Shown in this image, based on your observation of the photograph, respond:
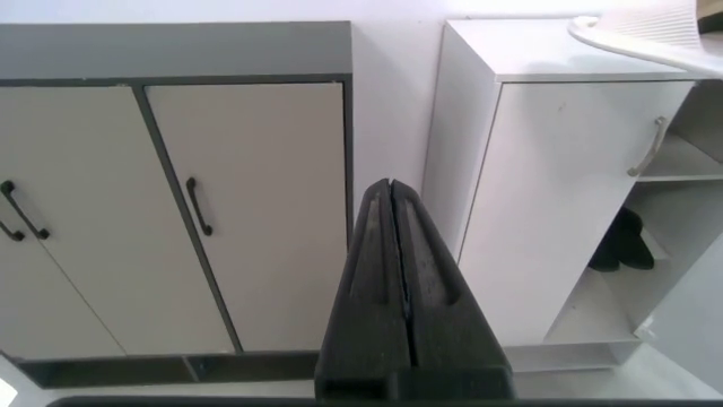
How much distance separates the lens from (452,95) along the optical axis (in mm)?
573

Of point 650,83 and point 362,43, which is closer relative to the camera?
point 650,83

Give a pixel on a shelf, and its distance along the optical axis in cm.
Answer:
(678, 164), 62.1 cm

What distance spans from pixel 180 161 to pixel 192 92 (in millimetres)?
97

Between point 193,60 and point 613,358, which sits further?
point 613,358

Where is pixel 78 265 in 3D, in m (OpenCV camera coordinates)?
(-0.443, 0.090, 0.589)

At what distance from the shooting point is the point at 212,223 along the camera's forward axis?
531 mm

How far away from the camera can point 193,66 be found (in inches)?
16.66

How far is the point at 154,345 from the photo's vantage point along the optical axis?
2.428 ft

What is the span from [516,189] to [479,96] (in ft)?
0.455

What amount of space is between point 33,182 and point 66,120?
12.4 centimetres

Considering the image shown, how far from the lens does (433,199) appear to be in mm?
723

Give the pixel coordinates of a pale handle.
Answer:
[652, 149]

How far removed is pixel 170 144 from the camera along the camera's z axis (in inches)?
17.62

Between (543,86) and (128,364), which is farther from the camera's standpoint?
(128,364)

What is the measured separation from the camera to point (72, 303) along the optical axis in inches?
25.75

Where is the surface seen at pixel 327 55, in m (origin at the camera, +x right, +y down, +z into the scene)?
(-0.039, -0.180, 0.443)

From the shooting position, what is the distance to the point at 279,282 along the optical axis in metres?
0.616

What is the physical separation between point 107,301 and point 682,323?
3.518ft
